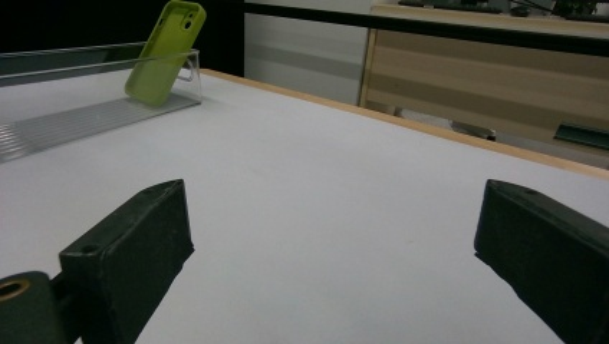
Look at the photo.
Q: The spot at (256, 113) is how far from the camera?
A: around 43 cm
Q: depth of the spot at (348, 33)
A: around 144 cm
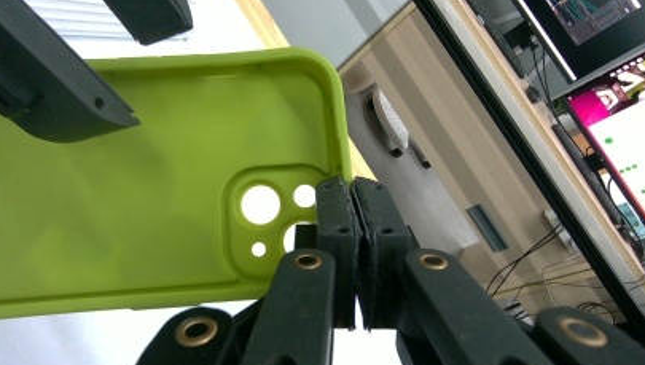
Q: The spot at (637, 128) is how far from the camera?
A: around 133 cm
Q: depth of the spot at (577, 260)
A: around 126 cm
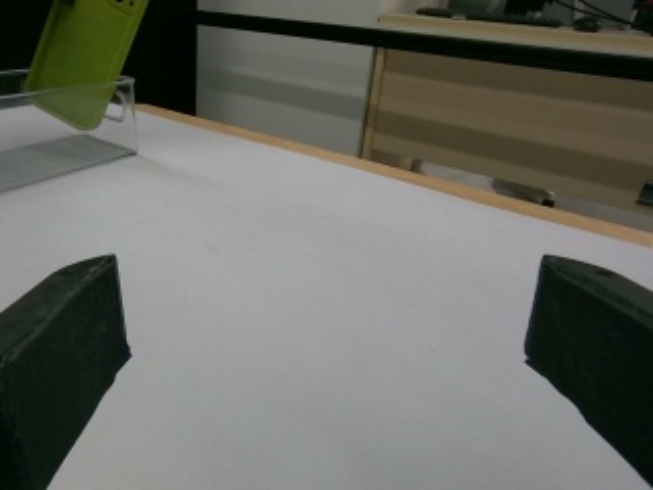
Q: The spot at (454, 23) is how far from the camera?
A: around 130 cm
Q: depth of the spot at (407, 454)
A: around 18 cm
